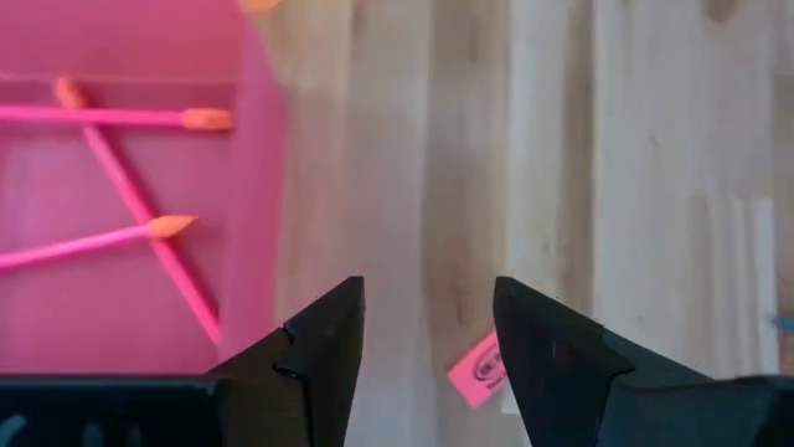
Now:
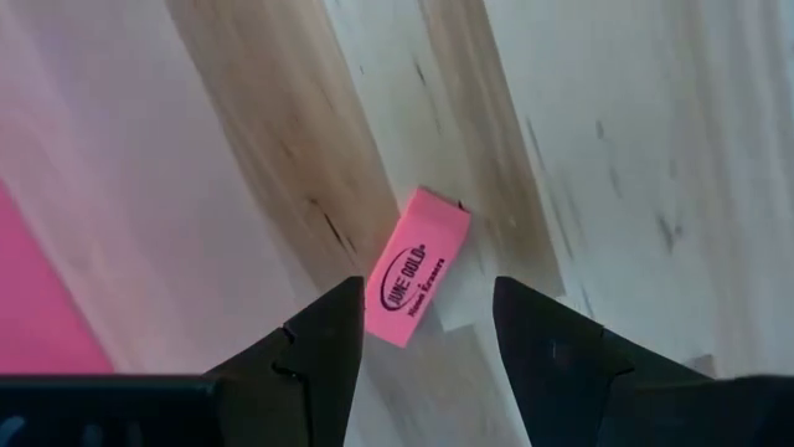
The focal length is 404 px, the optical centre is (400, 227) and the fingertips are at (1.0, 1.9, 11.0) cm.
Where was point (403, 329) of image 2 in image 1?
[480, 395]
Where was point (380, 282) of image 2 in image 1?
[476, 358]
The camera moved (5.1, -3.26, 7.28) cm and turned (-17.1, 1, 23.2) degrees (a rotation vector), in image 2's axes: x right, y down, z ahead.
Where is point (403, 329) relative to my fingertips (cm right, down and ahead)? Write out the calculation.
In image 1: (480, 395)
Lens distortion: small
Without the rotation = (480, 395) rotated by (17.1, -1, -23.2) degrees = (501, 229)
Shift in y = 229 - 329 = -100 px
Pixels from centre = 229 - 227 = 2 px
Depth = (focal length * move down - pixels from centre * move ahead) / shift = (404 * (-3.26) - 2 * 7.28) / (-100) = (-1317.04 - 14.56) / (-100) = -1331.6 / (-100) = 13.3 cm
Right of the camera = (x - centre x) * depth / focal length = (403 - 400) * 13.3 / 404 = 0.1 cm
Down from the camera = (y - centre y) * depth / focal length = (329 - 227) * 13.3 / 404 = 3.4 cm
Offset = (right, down, depth) - fingertips = (0.1, 3.4, 13.3) - (1.0, 1.9, 11.0) = (-0.9, 1.5, 2.3) cm
Between the fingers? no
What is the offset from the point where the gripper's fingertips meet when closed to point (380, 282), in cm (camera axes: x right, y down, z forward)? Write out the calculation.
In image 1: (476, 358)
Lens distortion: small
Without the rotation = (476, 358) rotated by (17.1, -1, -23.2) degrees = (486, 199)
Shift in x = 486 - 380 = 106 px
Pixels from centre = 486 - 400 = 86 px
Depth = (focal length * move right - pixels from centre * move ahead) / shift = (404 * 5.1 - 86 * 7.28) / 106 = (2060.4 - 626.08) / 106 = 1434.32 / 106 = 13.5 cm
Right of the camera = (x - centre x) * depth / focal length = (380 - 400) * 13.5 / 404 = -0.7 cm
Down from the camera = (y - centre y) * depth / focal length = (282 - 227) * 13.5 / 404 = 1.8 cm
Offset = (right, down, depth) - fingertips = (-0.7, 1.8, 13.5) - (1.0, 1.9, 11.0) = (-1.7, -0.1, 2.5) cm
Between the fingers? no
